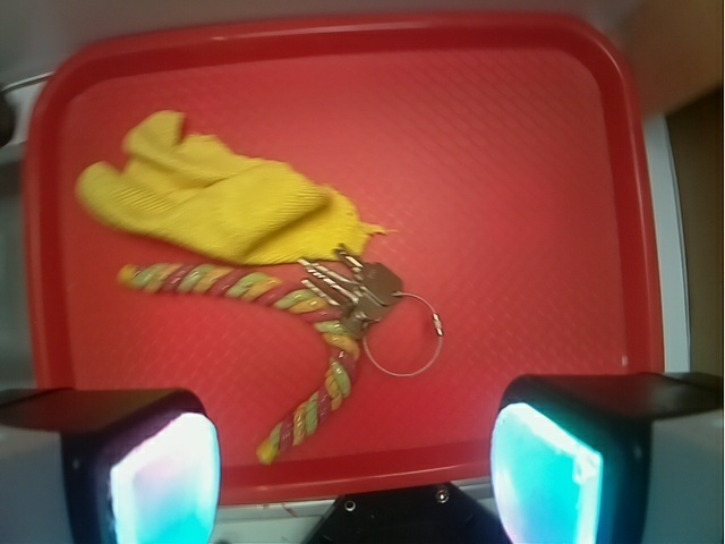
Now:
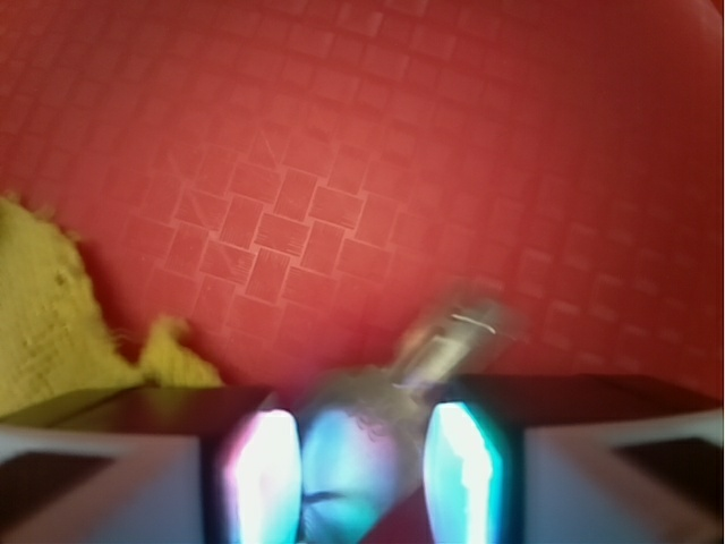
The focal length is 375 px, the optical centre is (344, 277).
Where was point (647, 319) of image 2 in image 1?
[511, 329]
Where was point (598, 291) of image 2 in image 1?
[500, 315]
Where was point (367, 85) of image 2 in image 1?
[458, 229]
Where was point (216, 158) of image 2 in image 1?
[407, 234]
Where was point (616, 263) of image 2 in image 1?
[509, 309]
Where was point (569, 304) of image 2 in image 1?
[489, 315]
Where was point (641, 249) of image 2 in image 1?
[519, 309]
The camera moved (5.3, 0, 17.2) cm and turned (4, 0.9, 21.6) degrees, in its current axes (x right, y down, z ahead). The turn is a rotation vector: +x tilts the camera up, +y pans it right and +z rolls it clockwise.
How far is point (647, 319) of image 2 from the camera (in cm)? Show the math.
In image 1: (511, 329)
Lens distortion: too large to triangulate
Depth ≈ 7.2 cm
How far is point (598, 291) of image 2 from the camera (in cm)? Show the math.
In image 1: (500, 315)
Lens distortion: too large to triangulate
Depth ≈ 7.3 cm
